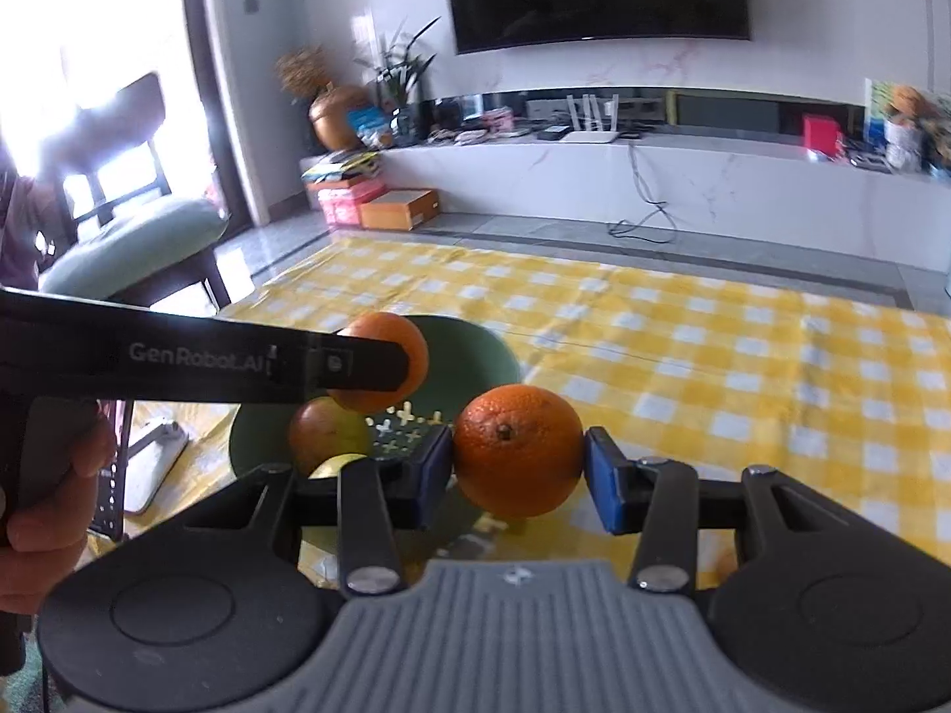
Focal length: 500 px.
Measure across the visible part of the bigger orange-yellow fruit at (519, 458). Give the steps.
Physical span ≈ 3.8 cm
Opposite edges: (519, 384), (519, 517)
Apparent span = 517 - 384 = 133 px
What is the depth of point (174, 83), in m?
1.991
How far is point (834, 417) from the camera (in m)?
0.330
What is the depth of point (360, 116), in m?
2.201
